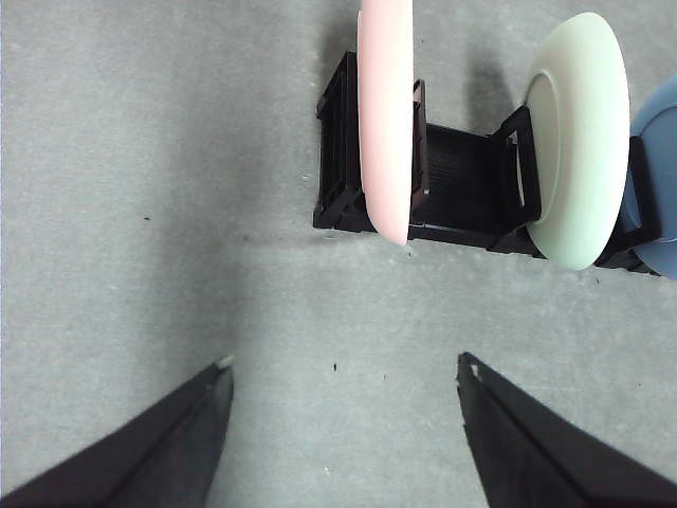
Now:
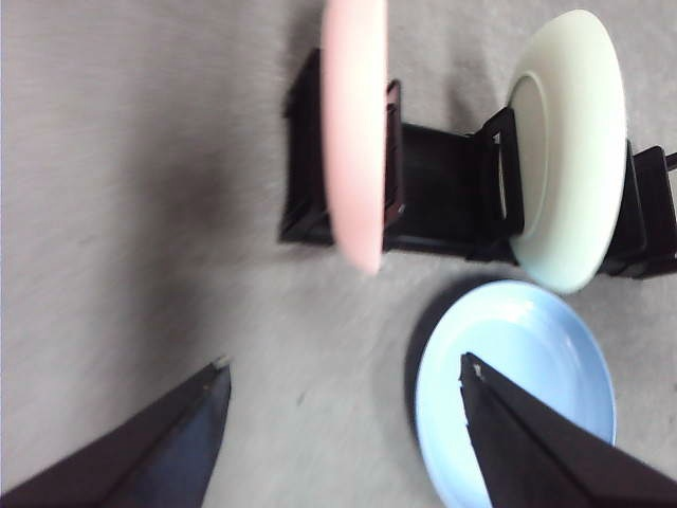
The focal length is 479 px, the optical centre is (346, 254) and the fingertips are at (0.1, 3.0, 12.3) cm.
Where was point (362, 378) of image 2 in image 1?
[392, 352]
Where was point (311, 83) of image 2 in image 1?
[344, 83]
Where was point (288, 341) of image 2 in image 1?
[323, 315]
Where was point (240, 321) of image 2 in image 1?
[279, 295]
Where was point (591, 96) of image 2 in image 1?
[599, 85]
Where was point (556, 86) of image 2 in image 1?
[568, 80]
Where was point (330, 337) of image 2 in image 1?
[362, 314]
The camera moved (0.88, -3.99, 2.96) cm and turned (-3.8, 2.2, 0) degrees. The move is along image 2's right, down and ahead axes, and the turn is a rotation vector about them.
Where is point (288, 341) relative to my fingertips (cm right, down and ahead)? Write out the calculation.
Same point in image 1: (323, 315)
Lens distortion: small
Corrected for the turn = (323, 315) rotated by (3.8, -2.2, 0) degrees = (305, 283)
Disparity in y = 283 - 341 = -58 px
Pixels from centre = 283 - 254 = 29 px
Depth = (focal length * move down - pixels from centre * move ahead) / disparity = (479 * (-3.99) - 29 * 2.96) / (-58) = (-1911.21 - 85.84) / (-58) = -1997.05 / (-58) = 34.4 cm
Right of the camera = (x - centre x) * depth / focal length = (288 - 346) * 34.4 / 479 = -4.2 cm
Down from the camera = (y - centre y) * depth / focal length = (341 - 254) * 34.4 / 479 = 6.2 cm
Offset = (right, down, depth) - fingertips = (-4.2, 6.2, 34.4) - (0.1, 3.0, 12.3) = (-4.3, 3.2, 22.1) cm
Between the fingers? no
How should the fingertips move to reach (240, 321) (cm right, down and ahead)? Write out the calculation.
Same point in image 1: (279, 295)
Lens distortion: small
Corrected for the turn = (279, 295) rotated by (3.8, -2.2, 0) degrees = (260, 263)
Disparity in y = 263 - 321 = -58 px
Pixels from centre = 263 - 254 = 9 px
Depth = (focal length * move down - pixels from centre * move ahead) / disparity = (479 * (-3.99) - 9 * 2.96) / (-58) = (-1911.21 - 26.64) / (-58) = -1937.85 / (-58) = 33.4 cm
Right of the camera = (x - centre x) * depth / focal length = (240 - 346) * 33.4 / 479 = -7.4 cm
Down from the camera = (y - centre y) * depth / focal length = (321 - 254) * 33.4 / 479 = 4.7 cm
Offset = (right, down, depth) - fingertips = (-7.4, 4.7, 33.4) - (0.1, 3.0, 12.3) = (-7.5, 1.7, 21.1) cm
Between the fingers? no
